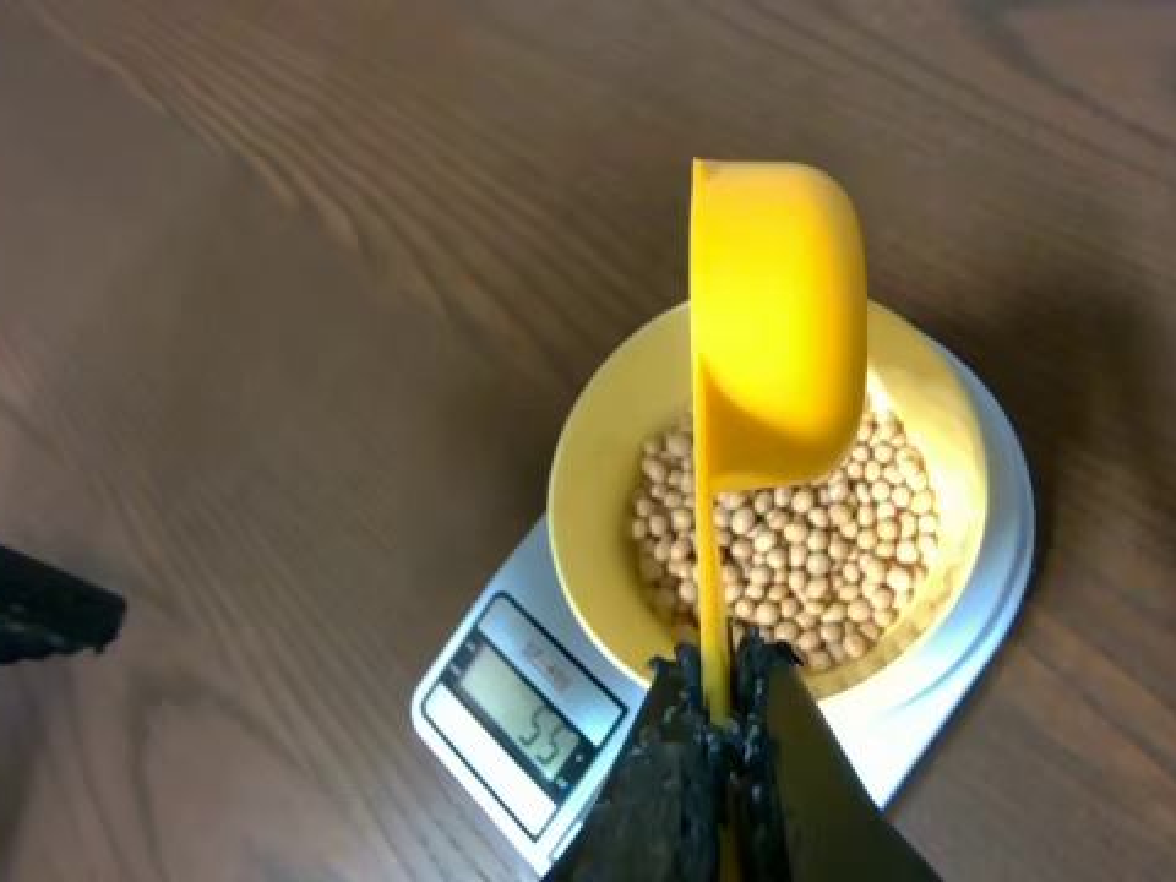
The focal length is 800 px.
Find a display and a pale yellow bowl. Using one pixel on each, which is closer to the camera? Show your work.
Display: at (518, 709), depth ≈ 28.0 cm
Pale yellow bowl: at (630, 403), depth ≈ 24.6 cm
Depths: 24.6 < 28.0
Closer to the camera: pale yellow bowl
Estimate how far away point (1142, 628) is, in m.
0.247
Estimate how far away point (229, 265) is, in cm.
43.2
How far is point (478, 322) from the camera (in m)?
0.367
